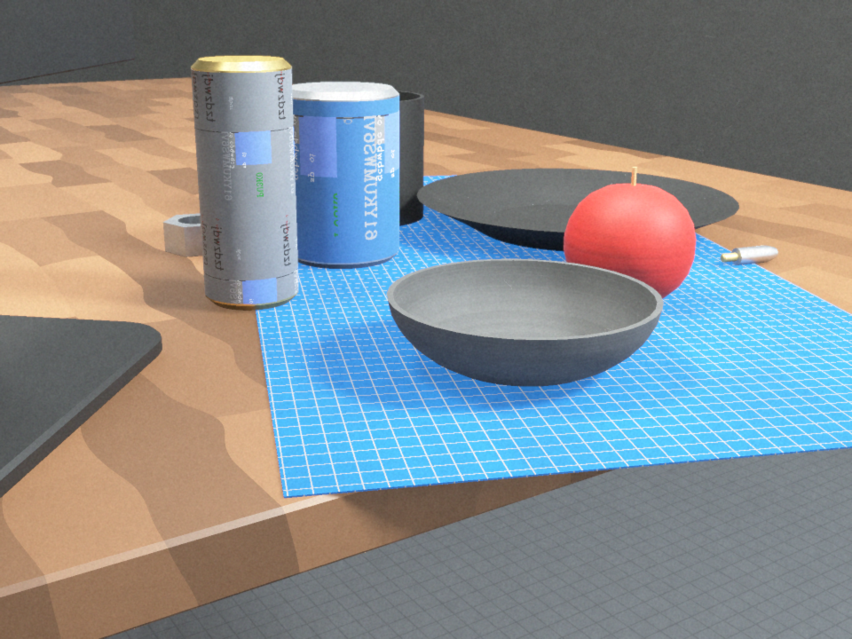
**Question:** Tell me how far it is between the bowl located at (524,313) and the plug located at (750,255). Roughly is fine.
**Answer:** 8 inches.

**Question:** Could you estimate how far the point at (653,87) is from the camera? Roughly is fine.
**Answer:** 139 inches.

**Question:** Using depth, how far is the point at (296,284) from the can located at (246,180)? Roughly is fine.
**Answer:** 3 inches.

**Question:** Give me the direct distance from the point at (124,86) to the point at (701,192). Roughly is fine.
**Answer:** 48 inches.

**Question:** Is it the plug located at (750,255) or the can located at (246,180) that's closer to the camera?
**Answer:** The can.

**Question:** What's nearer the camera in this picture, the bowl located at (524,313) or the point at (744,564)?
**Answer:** The bowl located at (524,313).

